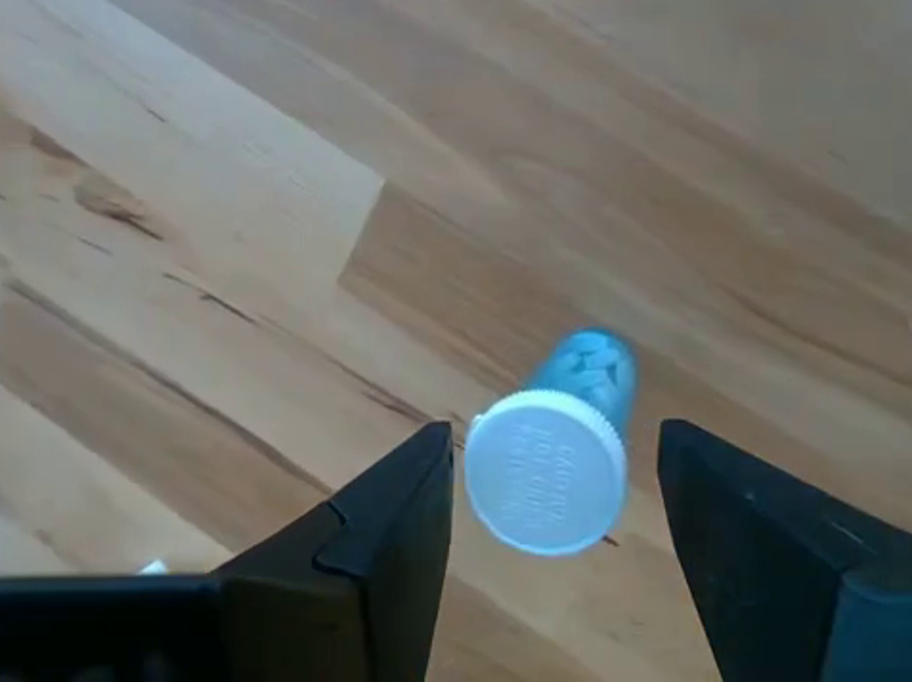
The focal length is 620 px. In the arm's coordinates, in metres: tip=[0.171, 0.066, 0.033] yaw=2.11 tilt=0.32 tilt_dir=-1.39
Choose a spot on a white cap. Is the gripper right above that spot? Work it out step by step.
White cap: pixel (543, 446)
Spot straight below the gripper: (567, 442)
Error right in the image ≈ 0.000 m
Error up in the image ≈ 0.006 m
Image right, in the arm's axes = (cos(yaw), sin(yaw)) = (cos(2.11), sin(2.11)) = (-0.513, 0.858)
Image up, in the arm's axes = (-sin(yaw), cos(yaw)) = (-0.858, -0.513)
Move = error right · image right + error up · image up = 0.000 · (-0.513, 0.858) + 0.006 · (-0.858, -0.513) = (-0.005, -0.003) m
New position = tip + move = (0.171, 0.066) + (-0.005, -0.003) = (0.166, 0.063) m
Distance to move = √((-0.005)² + (-0.003)²) = 0.006 m
Lined up (within 0.02 m)? 0.006 < 0.02, so yes
